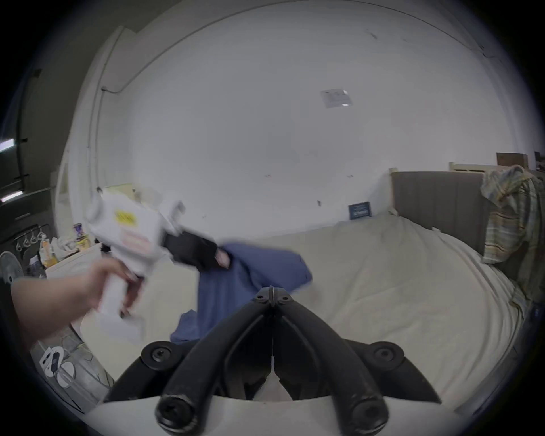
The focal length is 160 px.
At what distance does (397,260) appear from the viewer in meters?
0.47

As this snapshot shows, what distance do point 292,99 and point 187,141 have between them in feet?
3.22

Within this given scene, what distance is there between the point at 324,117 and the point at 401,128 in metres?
0.68

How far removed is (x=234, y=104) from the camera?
110.4cm

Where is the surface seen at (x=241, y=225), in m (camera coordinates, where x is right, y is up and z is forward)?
(-0.252, -0.062, 1.319)

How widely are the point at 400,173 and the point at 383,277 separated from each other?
30.54 inches

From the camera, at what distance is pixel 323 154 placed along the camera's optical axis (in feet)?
3.56

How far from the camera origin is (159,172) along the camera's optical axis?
1.37 m

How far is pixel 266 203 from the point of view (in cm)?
123.9

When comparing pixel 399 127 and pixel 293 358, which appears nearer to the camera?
pixel 293 358

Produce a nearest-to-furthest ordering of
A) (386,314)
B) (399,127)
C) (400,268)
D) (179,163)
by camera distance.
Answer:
1. (386,314)
2. (400,268)
3. (399,127)
4. (179,163)

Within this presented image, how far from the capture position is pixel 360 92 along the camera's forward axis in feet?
2.96

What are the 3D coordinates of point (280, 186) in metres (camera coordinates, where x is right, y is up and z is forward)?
(0.061, 0.236, 1.195)

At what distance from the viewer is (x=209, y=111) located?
3.773 ft

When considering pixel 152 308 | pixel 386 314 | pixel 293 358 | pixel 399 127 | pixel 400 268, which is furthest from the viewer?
pixel 399 127

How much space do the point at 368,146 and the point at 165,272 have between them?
5.577ft

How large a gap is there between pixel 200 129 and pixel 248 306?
153.0cm

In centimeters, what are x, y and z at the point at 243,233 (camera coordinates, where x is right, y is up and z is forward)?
(-23.8, -12.4, 132.9)

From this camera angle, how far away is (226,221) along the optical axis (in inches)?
52.69

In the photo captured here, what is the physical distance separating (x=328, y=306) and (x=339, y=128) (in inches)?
45.72

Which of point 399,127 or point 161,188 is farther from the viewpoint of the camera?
point 161,188

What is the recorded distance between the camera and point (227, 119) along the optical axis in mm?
1143

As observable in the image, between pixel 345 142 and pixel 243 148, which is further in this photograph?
pixel 243 148
